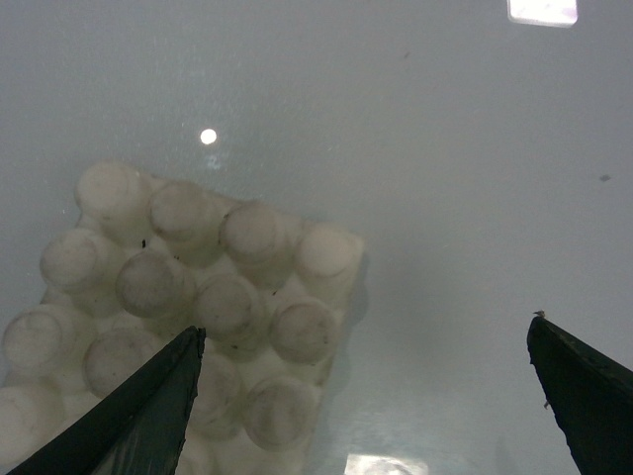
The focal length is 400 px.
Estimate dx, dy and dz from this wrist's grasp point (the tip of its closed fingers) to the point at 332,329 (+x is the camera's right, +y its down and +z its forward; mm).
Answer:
(-2, 11, 52)

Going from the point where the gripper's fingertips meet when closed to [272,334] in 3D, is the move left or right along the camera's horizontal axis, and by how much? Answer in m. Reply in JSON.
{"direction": "left", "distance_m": 0.025}

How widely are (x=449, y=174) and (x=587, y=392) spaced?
0.150 meters

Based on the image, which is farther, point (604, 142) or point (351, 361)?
point (604, 142)

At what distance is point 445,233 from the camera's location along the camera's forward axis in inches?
8.08

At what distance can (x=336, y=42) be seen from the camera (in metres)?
0.233

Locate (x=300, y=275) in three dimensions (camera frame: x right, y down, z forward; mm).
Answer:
(-7, 14, 161)

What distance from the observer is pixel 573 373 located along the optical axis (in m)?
0.083

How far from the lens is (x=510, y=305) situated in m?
0.197

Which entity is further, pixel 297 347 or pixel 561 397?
pixel 297 347

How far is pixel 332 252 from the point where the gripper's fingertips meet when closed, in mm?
61

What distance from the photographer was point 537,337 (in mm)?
97

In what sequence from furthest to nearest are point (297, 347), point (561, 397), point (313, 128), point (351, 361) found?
1. point (313, 128)
2. point (351, 361)
3. point (297, 347)
4. point (561, 397)

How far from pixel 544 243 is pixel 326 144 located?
0.416ft

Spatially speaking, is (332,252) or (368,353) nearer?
(332,252)

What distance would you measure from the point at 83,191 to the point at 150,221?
0.100 ft

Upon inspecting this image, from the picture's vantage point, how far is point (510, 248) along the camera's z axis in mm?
204

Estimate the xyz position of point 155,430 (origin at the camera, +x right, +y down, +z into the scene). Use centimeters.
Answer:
(-3.2, 3.7, 7.7)

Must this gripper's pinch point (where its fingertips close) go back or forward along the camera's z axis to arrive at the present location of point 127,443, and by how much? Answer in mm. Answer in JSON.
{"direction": "back", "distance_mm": 33}

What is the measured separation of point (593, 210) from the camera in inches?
8.30

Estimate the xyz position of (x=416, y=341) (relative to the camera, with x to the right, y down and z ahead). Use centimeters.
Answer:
(4.9, 4.9, 19.2)

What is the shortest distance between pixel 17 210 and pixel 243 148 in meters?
0.122

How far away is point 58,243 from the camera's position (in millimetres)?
156

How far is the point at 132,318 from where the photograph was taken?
0.157m

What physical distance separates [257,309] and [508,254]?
0.437 feet

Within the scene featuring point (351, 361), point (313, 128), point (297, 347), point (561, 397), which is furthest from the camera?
point (313, 128)

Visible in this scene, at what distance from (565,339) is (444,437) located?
119mm
